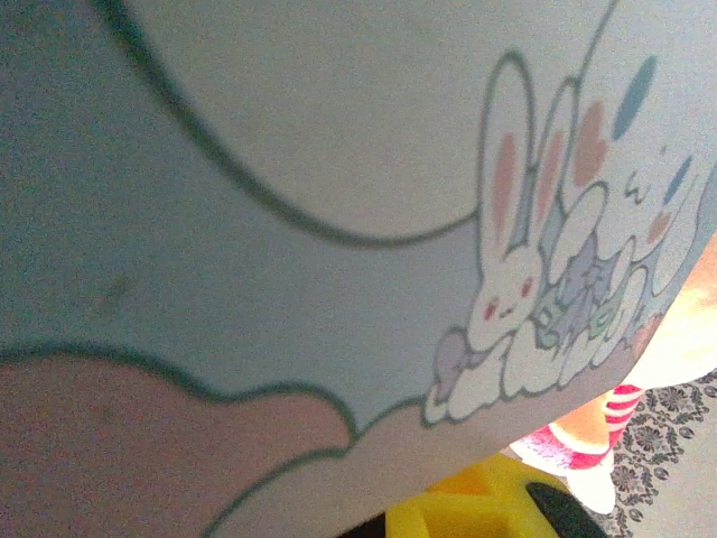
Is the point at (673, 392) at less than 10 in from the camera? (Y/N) N.
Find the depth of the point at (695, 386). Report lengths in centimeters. 54.9 cm.
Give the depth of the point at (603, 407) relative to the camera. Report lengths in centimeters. 22.0 cm.
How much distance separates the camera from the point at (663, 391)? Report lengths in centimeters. 56.4 cm.
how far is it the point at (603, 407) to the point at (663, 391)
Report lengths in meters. 0.450 m.
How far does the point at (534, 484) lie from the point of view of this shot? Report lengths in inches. 2.5 in.
